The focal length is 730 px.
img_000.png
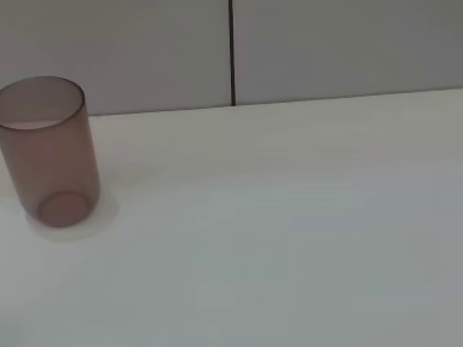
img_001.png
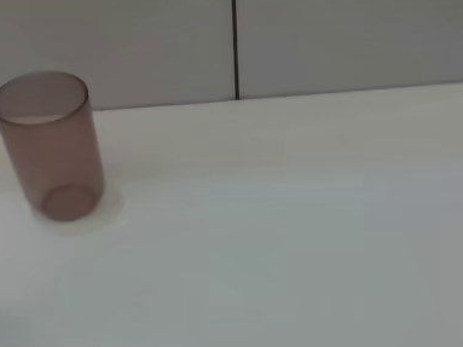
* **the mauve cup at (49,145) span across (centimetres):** 7
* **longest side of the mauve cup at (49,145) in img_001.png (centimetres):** 11
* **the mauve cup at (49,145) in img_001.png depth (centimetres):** 53
